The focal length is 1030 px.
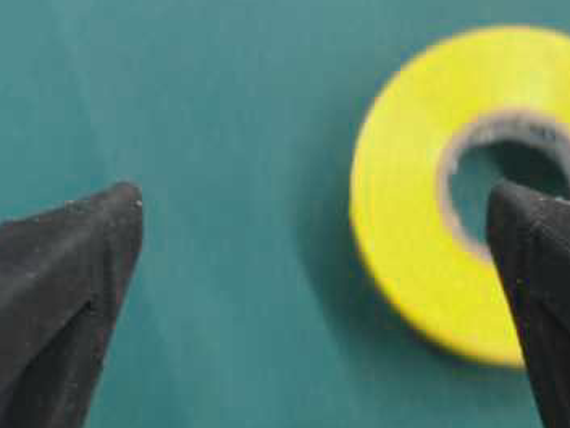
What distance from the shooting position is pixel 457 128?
235 millimetres

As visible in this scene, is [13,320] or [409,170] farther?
[409,170]

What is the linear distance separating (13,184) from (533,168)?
12.8 centimetres

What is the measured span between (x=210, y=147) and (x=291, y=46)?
0.033 metres

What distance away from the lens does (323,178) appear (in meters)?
0.251

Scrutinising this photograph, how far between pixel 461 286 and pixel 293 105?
0.063 m

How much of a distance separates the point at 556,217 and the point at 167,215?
0.128 m

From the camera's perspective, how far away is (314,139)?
253 millimetres

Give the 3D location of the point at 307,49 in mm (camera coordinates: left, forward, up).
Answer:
(-6, 258, 42)

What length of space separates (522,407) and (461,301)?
0.034 meters

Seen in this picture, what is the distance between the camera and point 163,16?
0.855 feet

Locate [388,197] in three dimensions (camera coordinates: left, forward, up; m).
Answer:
(-0.023, 0.230, 0.004)

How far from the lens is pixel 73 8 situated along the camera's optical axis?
262 millimetres

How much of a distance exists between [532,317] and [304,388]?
0.338ft

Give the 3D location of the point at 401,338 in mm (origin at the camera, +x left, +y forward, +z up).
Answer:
(-27, 243, -29)

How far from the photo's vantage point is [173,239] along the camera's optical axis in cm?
24.9

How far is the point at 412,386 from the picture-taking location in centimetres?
24.1

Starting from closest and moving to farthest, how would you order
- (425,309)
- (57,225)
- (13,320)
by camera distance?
(13,320) < (57,225) < (425,309)

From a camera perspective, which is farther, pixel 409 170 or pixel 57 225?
pixel 409 170

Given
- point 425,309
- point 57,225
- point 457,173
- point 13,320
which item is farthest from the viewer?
point 457,173

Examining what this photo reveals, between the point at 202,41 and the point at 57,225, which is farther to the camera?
the point at 202,41

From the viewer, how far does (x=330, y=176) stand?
0.824 ft

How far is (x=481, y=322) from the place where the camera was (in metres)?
0.224
